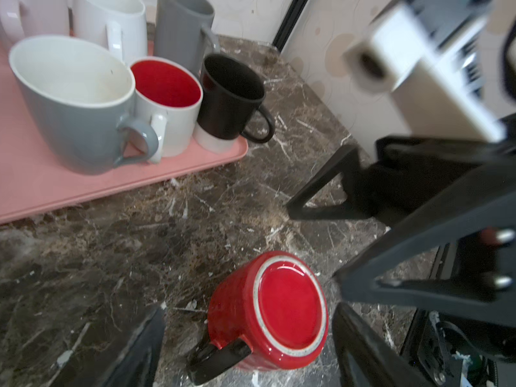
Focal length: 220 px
For the TCP to aim directly at the pink tray @ (5, 180), the required in-plane correction is 0.22 m to the left and 0.01 m up.
In the photo, the dark handle @ (263, 110) is found to the right of the gripper.
The in-plane displacement between the gripper axis and the black mug @ (246, 87) amounts to 0.00 m to the right and 0.07 m up.
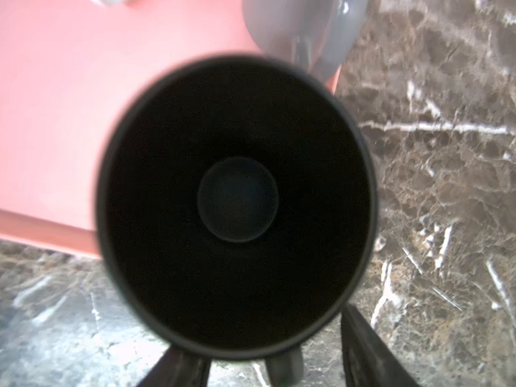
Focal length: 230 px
For the TCP to aim directly at the small matte black ceramic mug @ (238, 190), the required in-plane correction is 0.03 m to the left and 0.01 m up.
